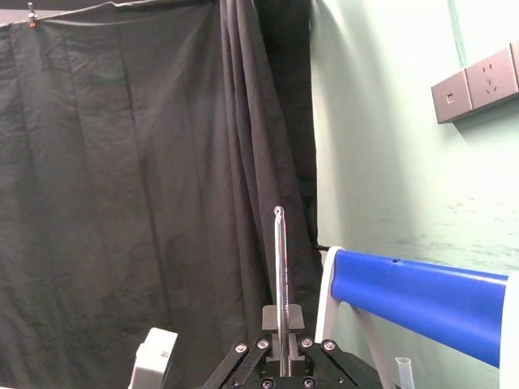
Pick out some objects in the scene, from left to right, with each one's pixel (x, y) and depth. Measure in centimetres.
metal clip: [32, 17]; 115.4 cm
black curtain: [149, 150]; 114.6 cm
white plastic device: [151, 366]; 23.6 cm
black curtain: [285, 26]; 118.8 cm
clear plastic tube: [405, 365]; 40.9 cm
grey wall socket: [451, 96]; 65.6 cm
grey wall socket: [492, 79]; 57.1 cm

